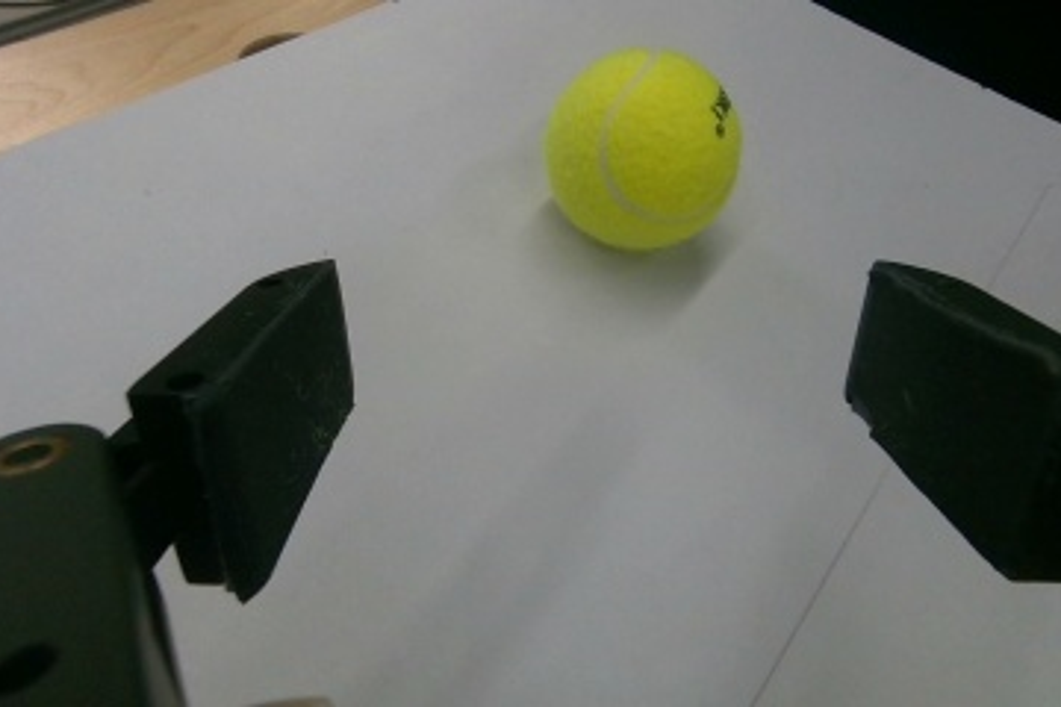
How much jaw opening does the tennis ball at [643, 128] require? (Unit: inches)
2.4
